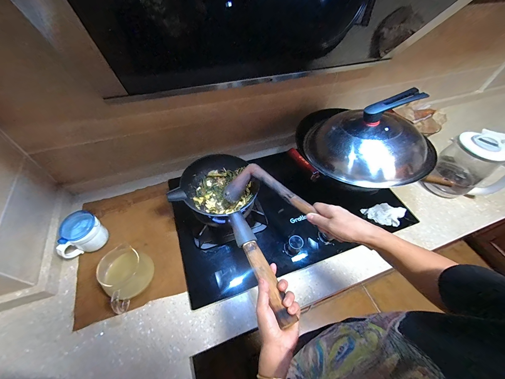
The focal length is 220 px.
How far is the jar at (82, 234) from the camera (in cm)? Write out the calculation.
Opposite edges: (57, 234), (109, 234)
Actual size ≈ 14.6 cm
Size in pixels = 109 - 57 = 52 px
Depth = focal length × actual size / size in pixels = 220 × 14.6 / 52 = 61.8 cm
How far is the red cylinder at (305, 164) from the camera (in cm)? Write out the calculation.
Opposite edges: (289, 149), (318, 179)
Actual size ≈ 11.6 cm
Size in pixels = √((318 - 289)² + (179 - 149)²) = 42 px
Depth = focal length × actual size / size in pixels = 220 × 11.6 / 42 = 60.8 cm
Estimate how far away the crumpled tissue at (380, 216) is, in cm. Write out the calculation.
Opposite edges: (359, 210), (399, 220)
Actual size ≈ 13.8 cm
Size in pixels = √((399 - 359)² + (220 - 210)²) = 41 px
Depth = focal length × actual size / size in pixels = 220 × 13.8 / 41 = 74.0 cm
